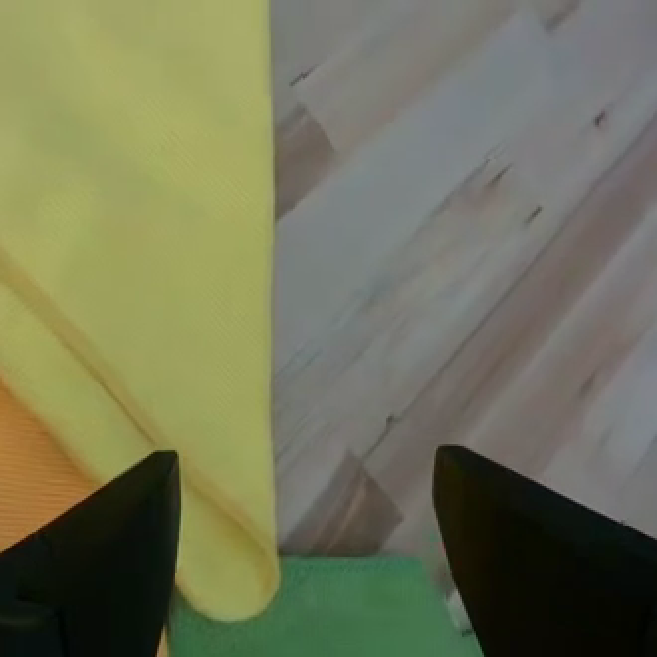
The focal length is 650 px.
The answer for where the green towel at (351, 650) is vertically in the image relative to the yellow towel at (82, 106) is down.
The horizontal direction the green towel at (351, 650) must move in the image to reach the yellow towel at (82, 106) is left.
